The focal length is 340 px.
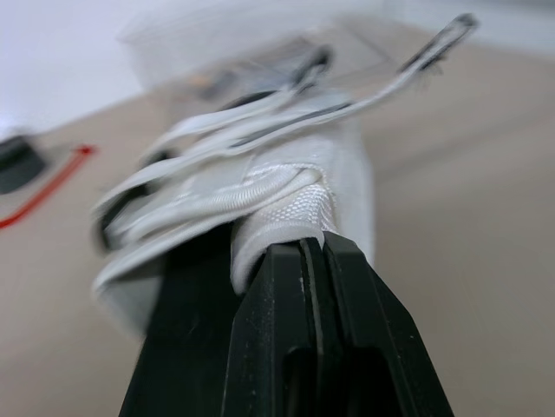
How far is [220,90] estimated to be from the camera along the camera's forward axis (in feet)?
1.36

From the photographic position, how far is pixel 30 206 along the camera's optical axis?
360mm

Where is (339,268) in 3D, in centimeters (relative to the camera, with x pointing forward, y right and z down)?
(7.0, 1.3, 1.2)

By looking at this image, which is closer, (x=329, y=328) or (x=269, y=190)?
(x=329, y=328)

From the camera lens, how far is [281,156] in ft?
0.37

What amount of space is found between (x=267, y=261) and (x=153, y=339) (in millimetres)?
58

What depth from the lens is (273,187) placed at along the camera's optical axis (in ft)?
0.33

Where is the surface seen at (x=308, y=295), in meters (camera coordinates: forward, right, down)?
(0.066, 0.006, 0.017)

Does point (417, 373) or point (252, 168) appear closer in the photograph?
point (417, 373)

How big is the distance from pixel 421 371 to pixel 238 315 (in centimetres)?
3.3

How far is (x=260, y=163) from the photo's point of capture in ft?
0.37

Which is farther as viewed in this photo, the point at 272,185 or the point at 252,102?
the point at 252,102

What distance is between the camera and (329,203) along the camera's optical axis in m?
0.10

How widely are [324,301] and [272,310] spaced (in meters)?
0.01

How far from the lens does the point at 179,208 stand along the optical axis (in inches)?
4.22

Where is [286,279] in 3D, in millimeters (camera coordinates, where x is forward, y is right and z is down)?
(67, 2, 14)

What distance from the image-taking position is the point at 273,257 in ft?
0.24

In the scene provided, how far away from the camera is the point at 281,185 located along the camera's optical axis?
101mm

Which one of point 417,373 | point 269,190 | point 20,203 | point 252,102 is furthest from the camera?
point 20,203

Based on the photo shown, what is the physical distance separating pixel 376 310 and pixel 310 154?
0.07m

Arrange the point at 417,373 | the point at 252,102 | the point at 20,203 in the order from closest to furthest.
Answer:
1. the point at 417,373
2. the point at 252,102
3. the point at 20,203

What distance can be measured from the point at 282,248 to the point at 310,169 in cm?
3.7
